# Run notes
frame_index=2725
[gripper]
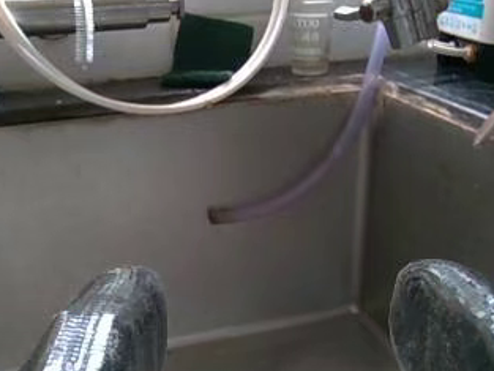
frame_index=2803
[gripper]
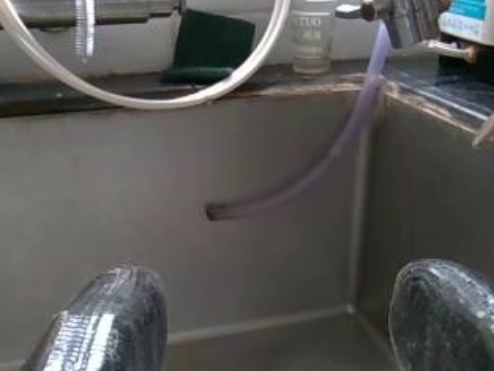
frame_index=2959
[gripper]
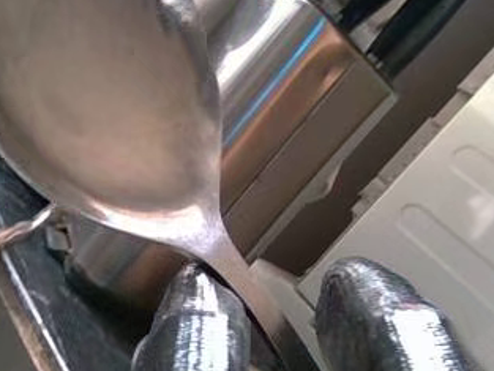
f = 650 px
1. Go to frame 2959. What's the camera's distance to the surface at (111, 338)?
approximately 381mm
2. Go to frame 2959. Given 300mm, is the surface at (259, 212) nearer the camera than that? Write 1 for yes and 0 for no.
0
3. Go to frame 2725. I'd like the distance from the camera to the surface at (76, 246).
approximately 513mm
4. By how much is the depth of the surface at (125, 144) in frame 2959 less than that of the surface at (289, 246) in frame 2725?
454mm
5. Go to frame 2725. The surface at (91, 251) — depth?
approximately 518mm
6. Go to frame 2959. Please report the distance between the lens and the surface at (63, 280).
approximately 405mm
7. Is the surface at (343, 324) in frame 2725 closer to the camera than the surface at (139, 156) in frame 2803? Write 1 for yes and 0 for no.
0
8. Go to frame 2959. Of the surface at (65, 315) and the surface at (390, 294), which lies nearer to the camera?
the surface at (390, 294)
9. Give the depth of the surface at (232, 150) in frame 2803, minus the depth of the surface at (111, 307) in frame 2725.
453mm
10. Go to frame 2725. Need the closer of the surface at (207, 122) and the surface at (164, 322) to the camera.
the surface at (164, 322)
